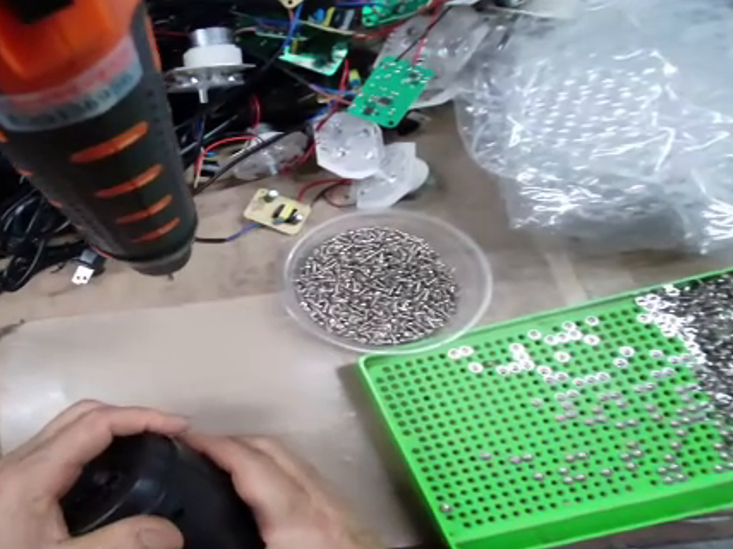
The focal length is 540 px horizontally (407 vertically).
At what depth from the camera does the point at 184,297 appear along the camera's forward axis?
1.148 ft

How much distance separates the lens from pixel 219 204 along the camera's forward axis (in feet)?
1.239

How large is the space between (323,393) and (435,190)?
0.200 meters

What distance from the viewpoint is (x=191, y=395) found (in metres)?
0.322

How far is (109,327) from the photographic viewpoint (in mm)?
332

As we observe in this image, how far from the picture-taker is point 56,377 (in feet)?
1.025

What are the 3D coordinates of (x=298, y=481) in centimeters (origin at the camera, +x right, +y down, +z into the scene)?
(-3.0, 12.7, 24.5)

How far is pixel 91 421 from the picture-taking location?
0.704 ft

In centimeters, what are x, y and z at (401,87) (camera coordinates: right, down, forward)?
(1.5, -13.3, 32.8)

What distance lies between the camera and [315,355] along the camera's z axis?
347mm

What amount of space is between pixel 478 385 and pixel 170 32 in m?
0.324

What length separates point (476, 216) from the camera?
0.408 m

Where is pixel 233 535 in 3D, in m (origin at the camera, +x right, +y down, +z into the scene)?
(-0.057, 0.157, 0.227)

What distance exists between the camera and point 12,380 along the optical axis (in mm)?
307
